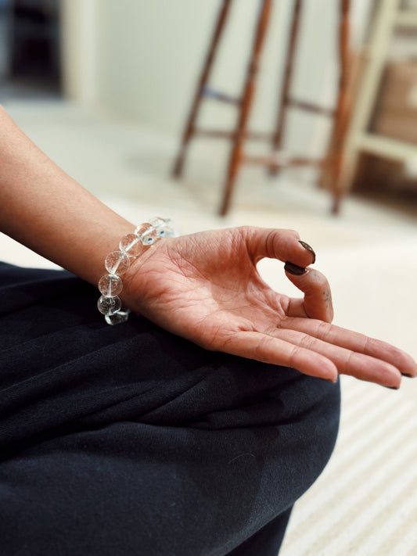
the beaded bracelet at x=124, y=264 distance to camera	43 centimeters
